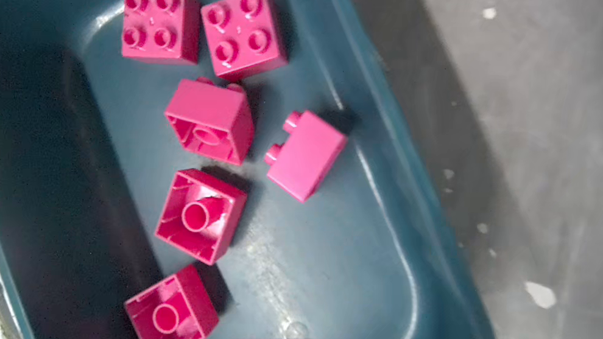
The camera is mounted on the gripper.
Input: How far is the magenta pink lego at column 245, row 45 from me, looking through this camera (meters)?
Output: 0.187 meters, roughly.
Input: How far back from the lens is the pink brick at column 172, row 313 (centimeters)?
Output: Approximately 20.6 centimeters.
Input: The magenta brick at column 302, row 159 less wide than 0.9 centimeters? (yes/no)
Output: No.
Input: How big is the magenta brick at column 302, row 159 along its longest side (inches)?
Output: close to 1.2 inches
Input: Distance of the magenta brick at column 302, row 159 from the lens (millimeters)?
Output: Close to 173 millimeters.
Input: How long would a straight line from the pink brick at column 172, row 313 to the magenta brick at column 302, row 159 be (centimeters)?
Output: Best guess: 10.3 centimeters.
